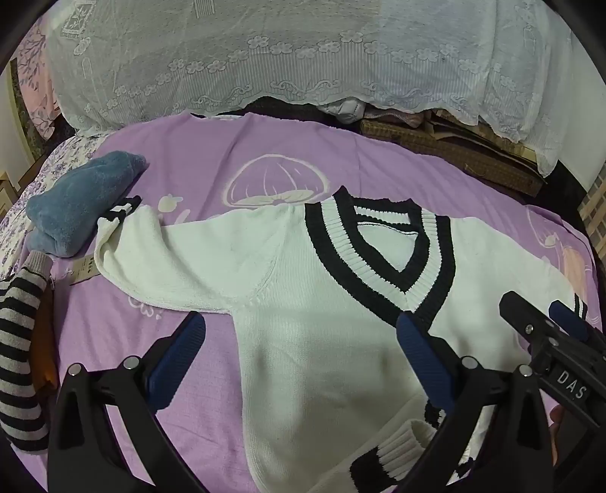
**Question:** Depth check: is the white knit sweater at (311,303) in front of the purple blanket at (189,152) from the camera's point of view? Write 1 for yes and 0 for no.
**Answer:** 1

**Question:** Tell me if point (391,151) is farther away than point (183,397). Write 1 for yes and 0 for no.
**Answer:** 1

**Question:** i need the depth for point (264,220)
**Answer:** Approx. 29.6 cm.

**Question:** Estimate how far from the lens point (428,295) is.
**Answer:** Approx. 23.9 cm.

